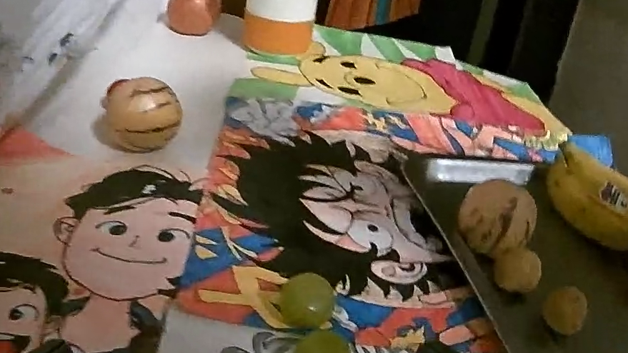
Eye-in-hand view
Poking the banana so it drifts toward the brown round fruit near (497, 216): right or left side, as the camera sees it?
(A) left
(B) right
(B) right
Reading this image like a line of Arabic text, which would you reach first, the striped tan ball or the white-and-orange jar?
(A) the striped tan ball
(B) the white-and-orange jar
(B) the white-and-orange jar
Considering only the white-and-orange jar and the banana, is the banana in the background or the foreground?
(A) the background
(B) the foreground
(B) the foreground
Moving the striped tan ball and the white-and-orange jar only sideways so that one eclipses the other as seen from the camera, which gets eclipsed, the striped tan ball or the white-and-orange jar?
(A) the white-and-orange jar
(B) the striped tan ball
(A) the white-and-orange jar
Facing the camera, which way do I nudge the white-and-orange jar so it gets nearer the striped tan ball, my left or right?
(A) right
(B) left
(A) right
With y pointing up, when moving the mouse from the striped tan ball to the white-and-orange jar, is the vertical offset negative or positive?
(A) positive
(B) negative
(A) positive
